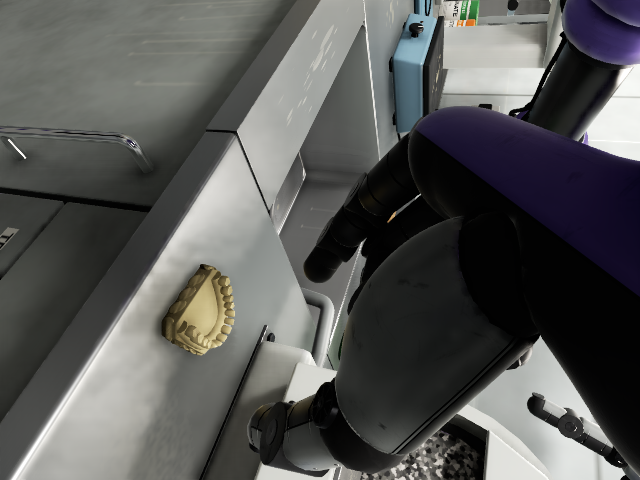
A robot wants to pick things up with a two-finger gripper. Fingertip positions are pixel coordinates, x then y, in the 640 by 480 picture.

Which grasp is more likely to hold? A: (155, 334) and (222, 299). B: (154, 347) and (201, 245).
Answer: A

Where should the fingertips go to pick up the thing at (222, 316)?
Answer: [[183, 362], [211, 257]]

